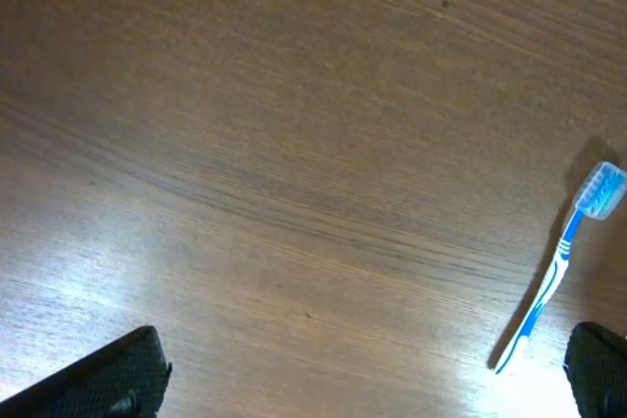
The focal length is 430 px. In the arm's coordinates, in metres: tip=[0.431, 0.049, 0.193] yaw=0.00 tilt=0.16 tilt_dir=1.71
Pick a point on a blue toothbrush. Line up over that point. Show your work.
Blue toothbrush: pixel (606, 184)
Spot straight below the gripper: (376, 159)
Gap right in the picture ≈ 0.150 m
Gap up in the picture ≈ -0.011 m
Picture right, in the arm's axes = (cos(yaw), sin(yaw)) = (cos(0.00), sin(0.00)) = (1.000, 0.000)
Picture up, in the arm's axes = (-sin(yaw), cos(yaw)) = (0.000, 1.000)
Move = gap right × picture right + gap up × picture up = 0.150 × (1.000, 0.000) + (-0.011) × (0.000, 1.000) = (0.150, -0.011) m
New position = tip + move = (0.431, 0.049) + (0.150, -0.011) = (0.581, 0.038) m
Length of the move = √(0.150² + (-0.011)²) = 0.150 m
Lined up before moving (within 0.02 m)? 0.150 ≥ 0.02, so no
